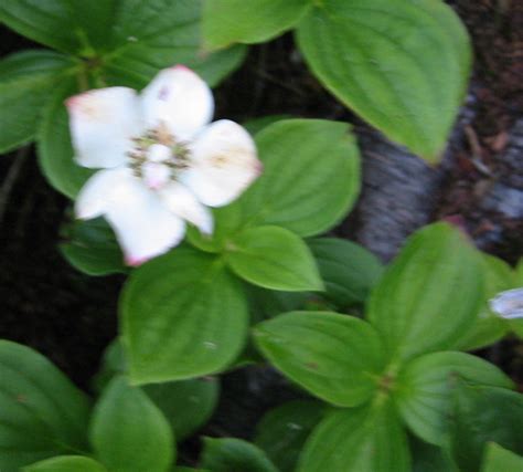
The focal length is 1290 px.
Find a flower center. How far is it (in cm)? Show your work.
Position in the image: (158, 158)
Edges: (134, 174), (185, 143)
Apparent size = √((185 − 134)² + (174 − 143)²) = 60 px
Real size ≈ 1.0 cm
Distance from the camera = focal length × real size / apparent size = 1290 × 1.0 / 60 = 21.5 cm
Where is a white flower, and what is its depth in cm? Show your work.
Position in the image: (157, 160)
Edges: (71, 129), (243, 189)
Apparent size = √((243 − 71)² + (189 − 129)²) = 182 px
Real size ≈ 3.1 cm
Distance from the camera = focal length × real size / apparent size = 1290 × 3.1 / 182 = 22.0 cm
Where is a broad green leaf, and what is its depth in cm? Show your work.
Position in the image: (428, 293)
Edges: (394, 357), (460, 231)
Apparent size = √((460 − 394)² + (357 − 231)²) = 142 px
Real size ≈ 2.7 cm
Distance from the camera = focal length × real size / apparent size = 1290 × 2.7 / 142 = 24.5 cm
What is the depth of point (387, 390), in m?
0.249
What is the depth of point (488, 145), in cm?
29.7
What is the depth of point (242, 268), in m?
0.240
